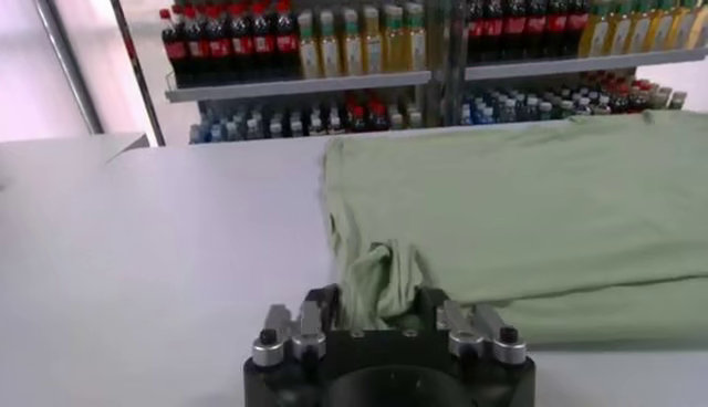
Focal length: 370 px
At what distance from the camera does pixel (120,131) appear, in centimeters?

About 200.3 cm from the camera.

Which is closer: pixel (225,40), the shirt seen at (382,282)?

I'd say the shirt seen at (382,282).

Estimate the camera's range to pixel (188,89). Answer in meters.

It's about 1.209 m away.

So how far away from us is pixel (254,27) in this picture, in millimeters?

It's 1163 mm away.

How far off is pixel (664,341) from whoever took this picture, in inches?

Approximately 8.4 in.

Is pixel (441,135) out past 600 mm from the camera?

No

